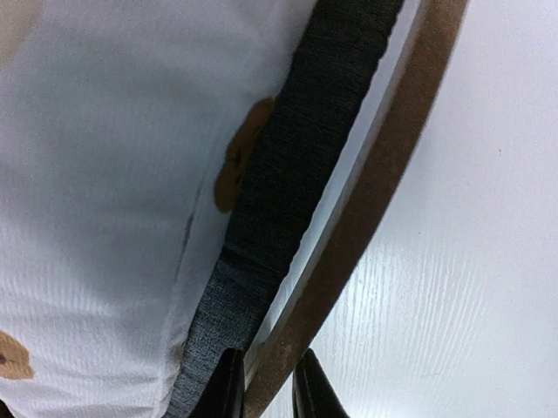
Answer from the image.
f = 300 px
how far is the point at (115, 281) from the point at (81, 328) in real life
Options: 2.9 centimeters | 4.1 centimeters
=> 4.1 centimeters
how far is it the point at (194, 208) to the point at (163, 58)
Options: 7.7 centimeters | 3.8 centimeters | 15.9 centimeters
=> 7.7 centimeters
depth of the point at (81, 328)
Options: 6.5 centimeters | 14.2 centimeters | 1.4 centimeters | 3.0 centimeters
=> 14.2 centimeters
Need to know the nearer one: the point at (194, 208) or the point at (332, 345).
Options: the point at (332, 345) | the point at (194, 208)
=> the point at (194, 208)
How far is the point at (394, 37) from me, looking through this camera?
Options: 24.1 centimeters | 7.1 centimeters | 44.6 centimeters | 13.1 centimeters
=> 13.1 centimeters
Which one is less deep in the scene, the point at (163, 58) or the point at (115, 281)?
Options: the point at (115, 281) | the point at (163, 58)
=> the point at (163, 58)
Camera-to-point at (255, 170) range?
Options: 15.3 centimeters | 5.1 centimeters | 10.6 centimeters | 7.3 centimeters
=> 15.3 centimeters
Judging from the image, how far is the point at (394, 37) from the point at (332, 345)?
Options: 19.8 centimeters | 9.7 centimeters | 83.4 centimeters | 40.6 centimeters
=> 19.8 centimeters
